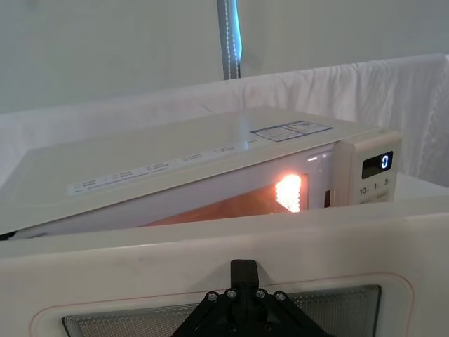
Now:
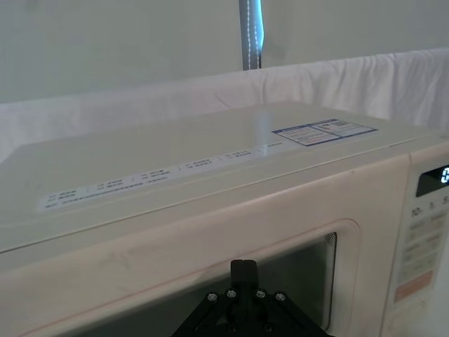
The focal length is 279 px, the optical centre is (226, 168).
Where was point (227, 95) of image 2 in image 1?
[211, 102]
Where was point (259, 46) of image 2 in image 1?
[237, 57]
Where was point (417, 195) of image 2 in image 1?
[362, 177]
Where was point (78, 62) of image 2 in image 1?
[70, 73]
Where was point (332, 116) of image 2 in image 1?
[300, 118]
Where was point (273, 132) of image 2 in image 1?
[251, 132]
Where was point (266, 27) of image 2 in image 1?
[243, 39]
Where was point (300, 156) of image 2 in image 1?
[272, 149]
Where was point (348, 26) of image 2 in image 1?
[317, 38]
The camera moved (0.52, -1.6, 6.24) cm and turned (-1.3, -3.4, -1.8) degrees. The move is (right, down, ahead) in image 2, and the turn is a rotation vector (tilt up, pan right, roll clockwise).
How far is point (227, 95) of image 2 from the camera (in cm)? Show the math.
Same point in image 1: (211, 102)
Lens distortion: small
Without the rotation = (211, 102) rotated by (1.3, 3.4, 1.8) degrees = (230, 95)
Disparity in x = 230 - 227 = 3 px, too small to triangulate
Depth ≈ 53.3 cm
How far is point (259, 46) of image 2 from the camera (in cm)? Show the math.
Same point in image 1: (237, 57)
Lens distortion: small
Without the rotation = (237, 57) rotated by (1.3, 3.4, 1.8) degrees = (257, 50)
Disparity in y = 50 - 46 = 4 px, too small to triangulate
Depth ≈ 77.8 cm
